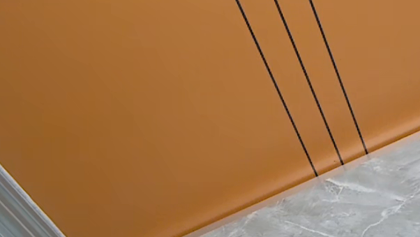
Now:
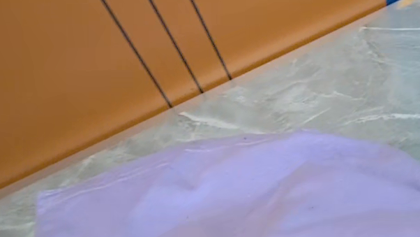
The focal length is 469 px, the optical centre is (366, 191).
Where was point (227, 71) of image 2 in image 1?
[364, 147]
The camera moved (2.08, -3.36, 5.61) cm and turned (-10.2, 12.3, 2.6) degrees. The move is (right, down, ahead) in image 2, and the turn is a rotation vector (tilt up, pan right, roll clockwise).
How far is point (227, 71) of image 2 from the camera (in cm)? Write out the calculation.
In image 1: (364, 147)
Lens distortion: small, but non-square pixels can throw off triangulation
Estimated depth ≈ 53.6 cm
